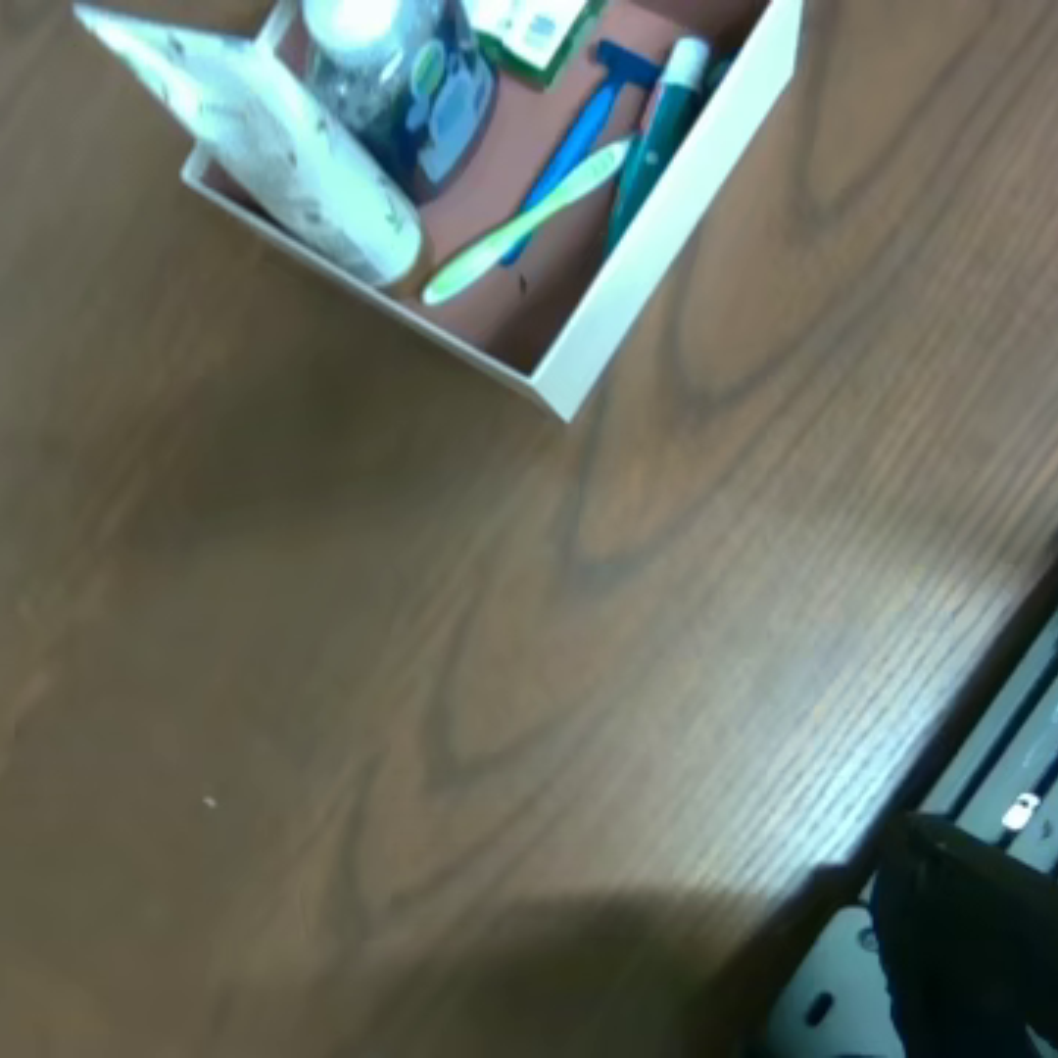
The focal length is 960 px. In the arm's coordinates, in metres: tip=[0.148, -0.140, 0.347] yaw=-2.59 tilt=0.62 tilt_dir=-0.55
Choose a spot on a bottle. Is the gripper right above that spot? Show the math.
Bottle: pixel (401, 74)
Spot straight below the gripper: (637, 671)
Error right in the image: about -0.083 m
Error up in the image: about 0.243 m
Image right, in the arm's axes = (cos(yaw), sin(yaw)) = (cos(-2.59), sin(-2.59)) = (-0.852, -0.524)
Image up, in the arm's axes = (-sin(yaw), cos(yaw)) = (0.524, -0.852)
Move = error right * image right + error up * image up = -0.083 * (-0.852, -0.524) + 0.243 * (0.524, -0.852) = (0.198, -0.164) m
Goal = tip + move = (0.148, -0.140) + (0.198, -0.164) = (0.346, -0.304) m
Distance to move = sqrt(0.198^2 + (-0.164)^2) = 0.257 m
Lined up (within 0.02 m)? 0.257 >= 0.02, so no
